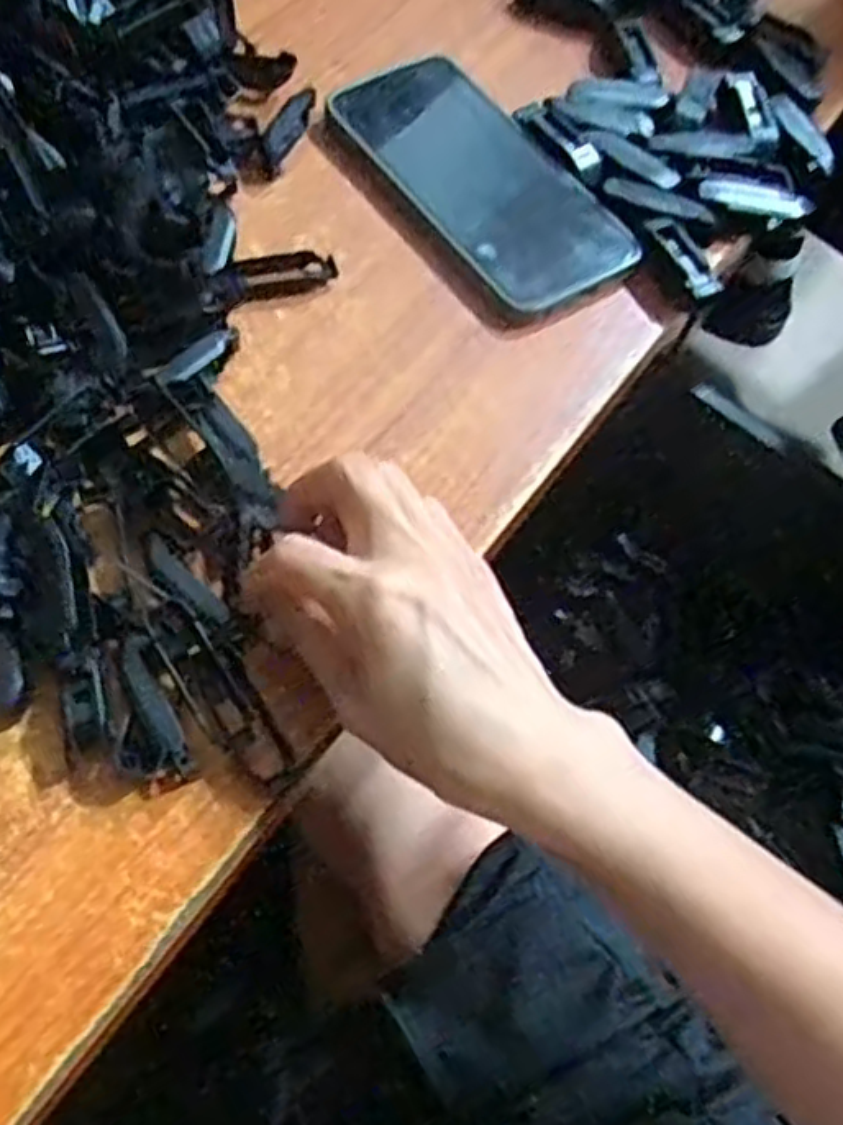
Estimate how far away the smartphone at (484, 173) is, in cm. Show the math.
Edges: (384, 71), (588, 295)
Actual size parallel to the image plane ≈ 14.7 cm
Size in the image = √((588 − 384)² + (295 − 71)²) = 303 px
Focal length ≈ 1000 px
Distance = focal length × actual size / size in the image = 1000 × 14.7 / 303 = 48.5 cm
